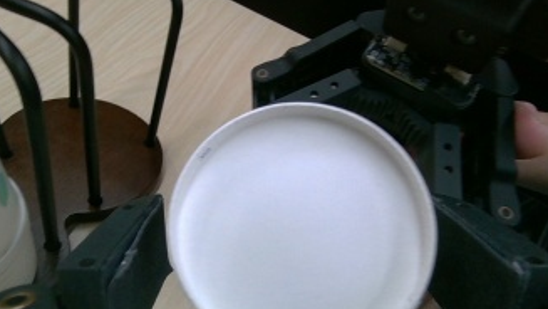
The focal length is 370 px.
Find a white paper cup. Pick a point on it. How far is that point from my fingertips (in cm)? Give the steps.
Where the fingertips would meet: at (287, 217), depth ≈ 11.4 cm
White paper cup: at (302, 224), depth ≈ 7.6 cm
Forward = object depth − fingertip depth = 7.6 − 11.4 = -3.8 cm
Right of the fingertips ≈ 0.0 cm
Down from the fingertips ≈ -0.1 cm
Distance = √(forward² + right² + down²) = √((-3.8)² + 0.0² + (-0.1)²) = 3.8 cm
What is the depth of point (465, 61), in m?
0.14
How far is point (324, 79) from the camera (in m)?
0.16
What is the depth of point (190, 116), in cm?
32.2
